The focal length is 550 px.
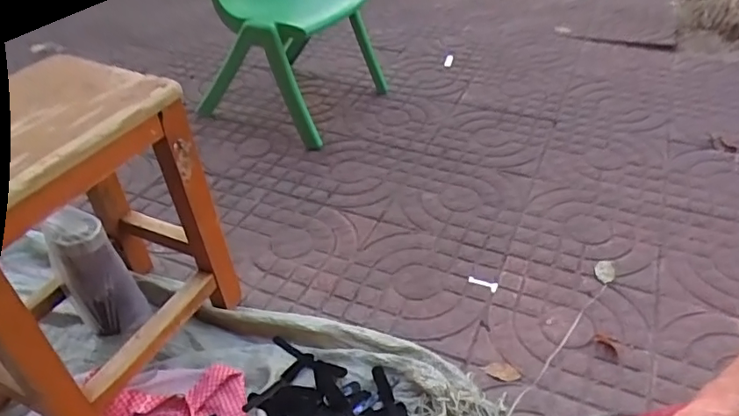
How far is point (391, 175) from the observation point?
1.118 meters

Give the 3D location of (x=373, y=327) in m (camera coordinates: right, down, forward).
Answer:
(0.006, 0.180, 0.828)

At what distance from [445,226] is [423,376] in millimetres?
341

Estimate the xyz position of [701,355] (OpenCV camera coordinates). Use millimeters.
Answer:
(472, 210, 785)

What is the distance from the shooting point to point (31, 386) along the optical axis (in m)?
0.586

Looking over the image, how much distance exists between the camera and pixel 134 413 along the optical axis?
2.376 feet

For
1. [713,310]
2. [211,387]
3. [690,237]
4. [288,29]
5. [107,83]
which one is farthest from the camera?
[288,29]

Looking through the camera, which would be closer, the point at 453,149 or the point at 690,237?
the point at 690,237

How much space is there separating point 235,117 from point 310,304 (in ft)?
1.990

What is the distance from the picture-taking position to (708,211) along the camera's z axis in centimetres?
100.7

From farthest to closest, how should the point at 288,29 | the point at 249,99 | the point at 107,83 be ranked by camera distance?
the point at 249,99 > the point at 288,29 > the point at 107,83

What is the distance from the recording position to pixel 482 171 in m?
1.121

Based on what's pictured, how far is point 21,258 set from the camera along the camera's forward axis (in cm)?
96.6

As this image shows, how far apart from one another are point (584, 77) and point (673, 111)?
22.6 cm

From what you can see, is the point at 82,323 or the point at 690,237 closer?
the point at 82,323

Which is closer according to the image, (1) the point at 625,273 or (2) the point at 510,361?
(2) the point at 510,361

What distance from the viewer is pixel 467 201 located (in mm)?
1055

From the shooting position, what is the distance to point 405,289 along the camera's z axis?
90.0 cm

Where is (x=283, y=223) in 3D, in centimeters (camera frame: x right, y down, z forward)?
(-15.8, 2.8, 101.1)

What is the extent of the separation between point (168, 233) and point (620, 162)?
0.883m

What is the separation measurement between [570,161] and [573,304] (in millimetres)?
389

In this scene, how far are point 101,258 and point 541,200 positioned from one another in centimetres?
76.2

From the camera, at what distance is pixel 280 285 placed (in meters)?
0.911
